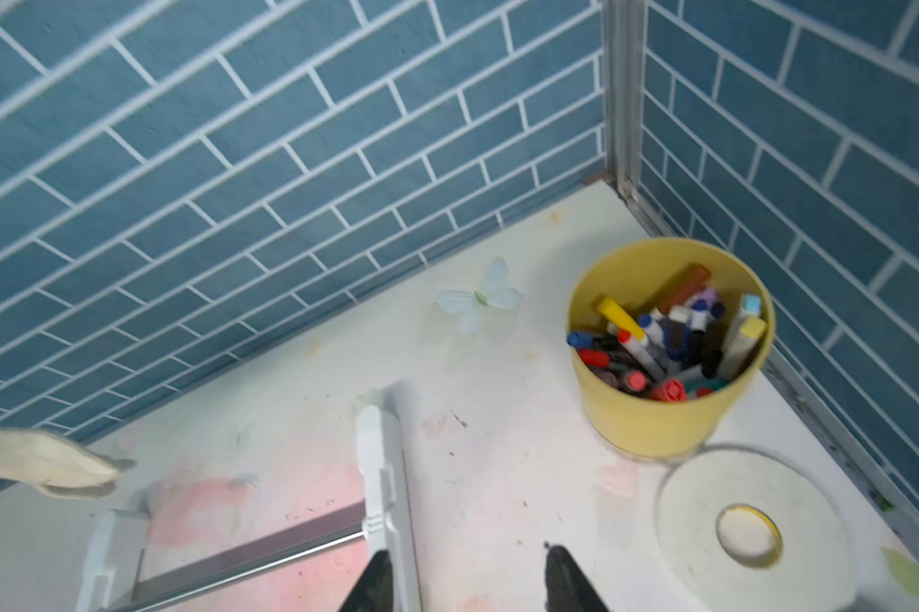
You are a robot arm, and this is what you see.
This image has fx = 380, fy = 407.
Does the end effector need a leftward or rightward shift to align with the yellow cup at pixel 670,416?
Right

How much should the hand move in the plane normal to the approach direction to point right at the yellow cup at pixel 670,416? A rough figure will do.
Right by 125mm and down by 49mm

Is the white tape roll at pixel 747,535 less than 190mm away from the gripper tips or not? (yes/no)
No

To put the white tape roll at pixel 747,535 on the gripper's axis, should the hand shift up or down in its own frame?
Down

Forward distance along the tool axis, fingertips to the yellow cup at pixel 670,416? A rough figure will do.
Approximately 125mm

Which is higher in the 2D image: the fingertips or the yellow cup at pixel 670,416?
The yellow cup at pixel 670,416

